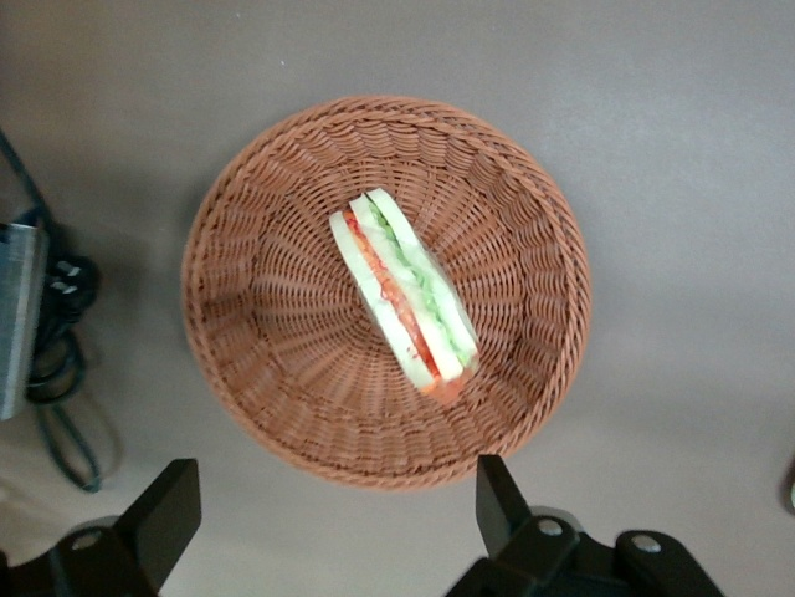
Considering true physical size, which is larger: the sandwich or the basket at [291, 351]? basket
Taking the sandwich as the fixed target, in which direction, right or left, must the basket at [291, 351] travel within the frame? right
